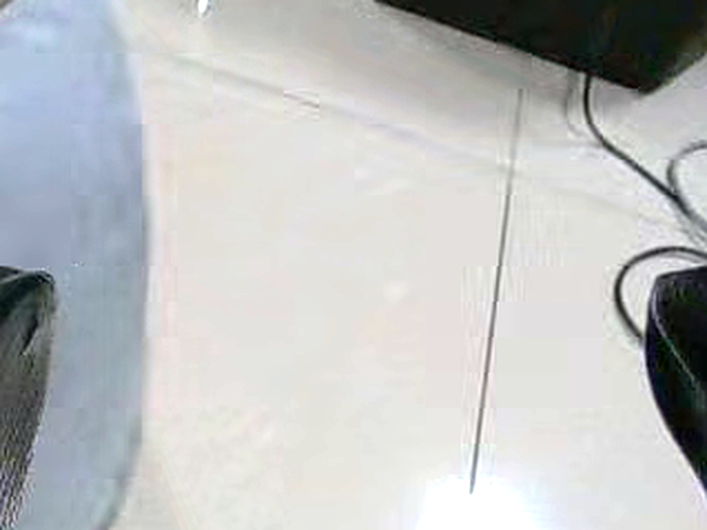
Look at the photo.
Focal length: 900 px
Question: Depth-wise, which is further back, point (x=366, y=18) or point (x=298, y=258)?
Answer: Point (x=366, y=18).

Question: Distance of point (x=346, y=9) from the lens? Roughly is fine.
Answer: About 110cm.

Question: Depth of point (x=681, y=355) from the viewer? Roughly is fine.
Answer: About 10cm.

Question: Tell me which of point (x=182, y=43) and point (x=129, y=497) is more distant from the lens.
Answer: Point (x=182, y=43).

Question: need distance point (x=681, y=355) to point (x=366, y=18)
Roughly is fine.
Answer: About 105cm.

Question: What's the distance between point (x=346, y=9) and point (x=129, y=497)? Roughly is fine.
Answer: About 66cm.

